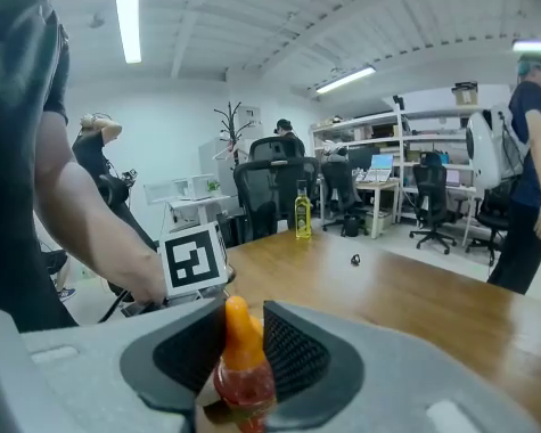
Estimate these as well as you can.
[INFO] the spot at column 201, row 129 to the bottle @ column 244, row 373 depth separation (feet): 7.4
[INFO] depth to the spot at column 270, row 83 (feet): 9.4
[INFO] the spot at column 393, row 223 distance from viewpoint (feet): 8.9
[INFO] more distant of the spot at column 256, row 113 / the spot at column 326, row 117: spot at column 326, row 117
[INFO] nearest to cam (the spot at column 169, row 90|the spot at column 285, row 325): spot at column 285, row 325
